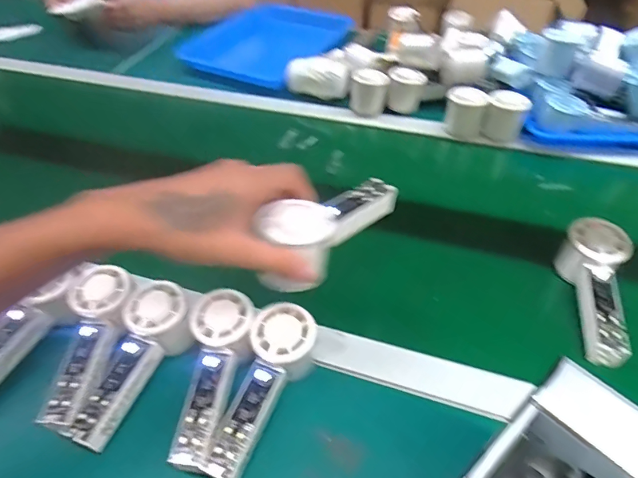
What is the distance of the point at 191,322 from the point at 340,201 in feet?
0.574

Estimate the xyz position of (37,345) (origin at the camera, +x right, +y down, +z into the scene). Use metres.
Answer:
(-0.283, 0.107, 0.448)

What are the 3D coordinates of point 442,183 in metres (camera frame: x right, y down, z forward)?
(0.216, -0.097, 0.785)

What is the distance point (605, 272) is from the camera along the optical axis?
1.520 feet

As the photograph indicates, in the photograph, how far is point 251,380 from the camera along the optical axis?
38.0cm

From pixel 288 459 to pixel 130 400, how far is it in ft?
0.501

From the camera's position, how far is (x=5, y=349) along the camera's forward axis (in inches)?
16.46

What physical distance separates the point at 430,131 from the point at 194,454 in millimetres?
590

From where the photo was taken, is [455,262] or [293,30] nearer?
[455,262]

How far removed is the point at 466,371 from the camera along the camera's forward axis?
425 mm

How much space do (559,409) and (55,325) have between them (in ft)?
1.503

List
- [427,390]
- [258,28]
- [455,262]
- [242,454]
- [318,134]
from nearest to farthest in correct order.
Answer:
[242,454] → [427,390] → [455,262] → [318,134] → [258,28]

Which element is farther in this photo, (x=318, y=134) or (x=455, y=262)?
(x=318, y=134)

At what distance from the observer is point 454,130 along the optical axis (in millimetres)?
718

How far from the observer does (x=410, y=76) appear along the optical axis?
2.515 ft

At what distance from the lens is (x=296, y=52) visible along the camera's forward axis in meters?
1.322

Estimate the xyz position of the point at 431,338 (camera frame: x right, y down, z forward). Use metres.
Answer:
(0.162, 0.144, 0.643)

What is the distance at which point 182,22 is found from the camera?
1.160 meters

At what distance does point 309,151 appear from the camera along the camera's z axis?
0.705 m

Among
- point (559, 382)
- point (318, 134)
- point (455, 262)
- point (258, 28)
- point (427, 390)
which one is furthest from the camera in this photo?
point (258, 28)

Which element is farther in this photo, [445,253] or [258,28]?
[258,28]

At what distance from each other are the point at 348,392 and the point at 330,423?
3.4 cm

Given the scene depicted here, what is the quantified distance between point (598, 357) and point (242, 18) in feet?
3.631
